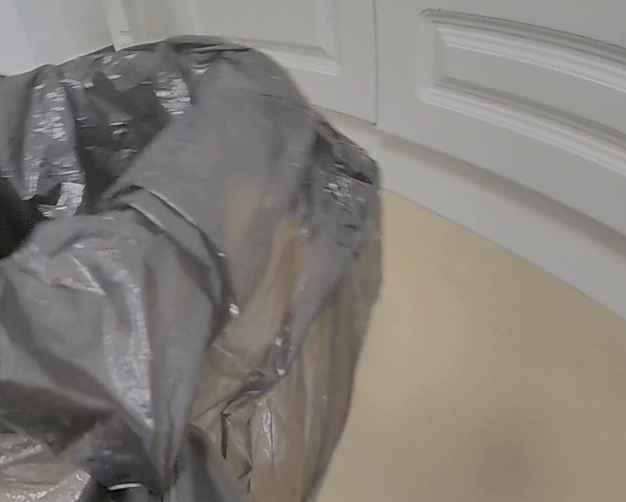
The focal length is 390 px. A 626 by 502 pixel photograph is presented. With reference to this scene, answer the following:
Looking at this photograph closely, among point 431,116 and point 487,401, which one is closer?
point 487,401

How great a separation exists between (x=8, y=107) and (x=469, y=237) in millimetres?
429

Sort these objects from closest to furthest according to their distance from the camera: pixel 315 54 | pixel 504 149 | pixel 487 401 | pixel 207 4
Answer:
pixel 487 401 → pixel 504 149 → pixel 315 54 → pixel 207 4

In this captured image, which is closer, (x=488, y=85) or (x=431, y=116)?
(x=488, y=85)

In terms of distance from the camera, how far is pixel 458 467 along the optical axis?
258 millimetres

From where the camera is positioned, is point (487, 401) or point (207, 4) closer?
point (487, 401)

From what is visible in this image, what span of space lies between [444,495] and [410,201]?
1.038 feet

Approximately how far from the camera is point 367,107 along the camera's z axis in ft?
1.441

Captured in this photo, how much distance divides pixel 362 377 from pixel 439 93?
0.856ft

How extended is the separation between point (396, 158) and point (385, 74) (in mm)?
98

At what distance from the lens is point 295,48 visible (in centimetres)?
46.3

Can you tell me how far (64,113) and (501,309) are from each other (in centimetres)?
37.4

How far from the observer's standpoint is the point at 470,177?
399 millimetres

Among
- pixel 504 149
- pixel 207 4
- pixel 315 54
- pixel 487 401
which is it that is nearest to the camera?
pixel 487 401

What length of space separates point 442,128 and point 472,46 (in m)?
0.085

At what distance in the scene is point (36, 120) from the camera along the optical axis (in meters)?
0.152

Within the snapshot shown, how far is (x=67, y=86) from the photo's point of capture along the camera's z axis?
0.507 ft

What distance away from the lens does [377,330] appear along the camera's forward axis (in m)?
0.347

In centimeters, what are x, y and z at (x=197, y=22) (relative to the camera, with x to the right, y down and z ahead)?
(-16.8, -38.1, 56.8)

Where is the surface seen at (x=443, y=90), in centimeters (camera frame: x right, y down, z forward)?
(12.9, -14.4, 36.4)

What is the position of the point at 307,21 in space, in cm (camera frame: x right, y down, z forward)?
(0.9, -26.3, 42.3)

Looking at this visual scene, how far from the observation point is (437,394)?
0.987 feet

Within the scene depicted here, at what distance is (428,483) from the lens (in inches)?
9.89
